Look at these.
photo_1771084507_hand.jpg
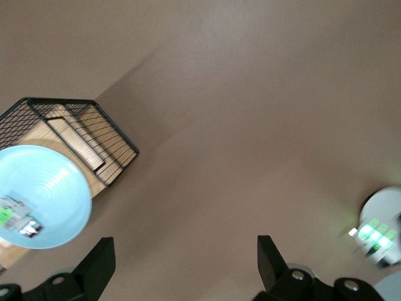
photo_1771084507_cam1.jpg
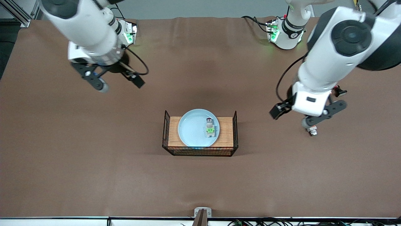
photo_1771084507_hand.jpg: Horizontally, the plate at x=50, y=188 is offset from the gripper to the left.
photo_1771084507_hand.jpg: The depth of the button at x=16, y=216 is 39.0 cm.
